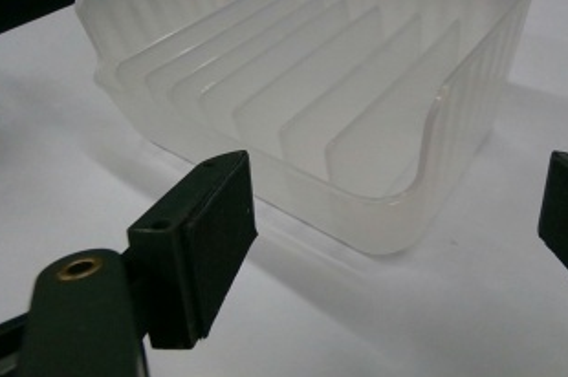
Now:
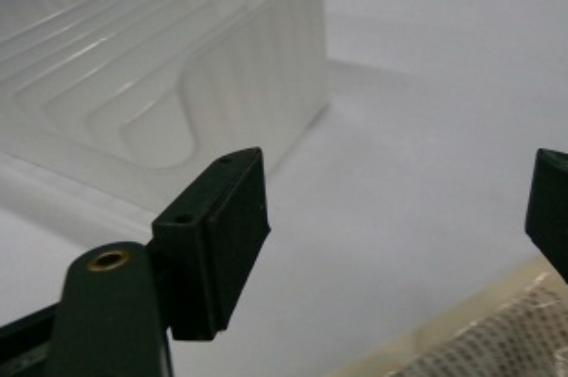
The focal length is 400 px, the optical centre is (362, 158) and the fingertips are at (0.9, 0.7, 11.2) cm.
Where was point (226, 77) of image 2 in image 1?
[455, 105]
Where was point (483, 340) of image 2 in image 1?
out of view
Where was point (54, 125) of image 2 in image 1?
[236, 130]
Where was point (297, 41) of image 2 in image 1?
[499, 64]
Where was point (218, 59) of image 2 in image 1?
[457, 87]
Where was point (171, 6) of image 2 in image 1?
[334, 9]
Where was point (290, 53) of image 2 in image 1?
[491, 78]
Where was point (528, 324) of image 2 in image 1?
out of view
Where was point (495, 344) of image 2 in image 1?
out of view
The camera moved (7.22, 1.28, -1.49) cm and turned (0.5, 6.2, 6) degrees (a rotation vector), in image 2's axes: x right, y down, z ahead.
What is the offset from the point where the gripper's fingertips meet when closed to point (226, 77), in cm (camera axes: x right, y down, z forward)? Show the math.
Same point in image 1: (455, 105)
Lens distortion: small
With the camera's turn undone = (455, 105) rotated by (-0.5, -6.2, -6) degrees = (405, 102)
Disparity in x = 405 - 226 = 179 px
Pixels from centre = 405 - 362 = 43 px
Depth = (focal length * move right - pixels from centre * move ahead) / disparity = (400 * 7.22 - 43 * (-1.49)) / 179 = (2888 - (-64.07)) / 179 = 2952.07 / 179 = 16.5 cm
Right of the camera = (x - centre x) * depth / focal length = (226 - 362) * 16.5 / 400 = -5.6 cm
Down from the camera = (y - centre y) * depth / focal length = (77 - 158) * 16.5 / 400 = -3.3 cm
From the fingertips = (right, down, depth) - fingertips = (-5.6, -3.3, 16.5) - (0.9, 0.7, 11.2) = (-6.5, -4.0, 5.3) cm
Between the fingers? no
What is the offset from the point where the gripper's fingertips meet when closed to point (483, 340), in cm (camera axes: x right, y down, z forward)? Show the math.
Same point in image 1: out of view, so can't triangulate
Depth by eye ≈ 14.3 cm
Right of the camera = (x - centre x) * depth / focal length = (483 - 362) * 14.3 / 400 = 4.3 cm
Down from the camera = (y - centre y) * depth / focal length = (340 - 158) * 14.3 / 400 = 6.5 cm
From the fingertips = (right, down, depth) - fingertips = (4.3, 6.5, 14.3) - (0.9, 0.7, 11.2) = (3.4, 5.8, 3.1) cm
Between the fingers? no
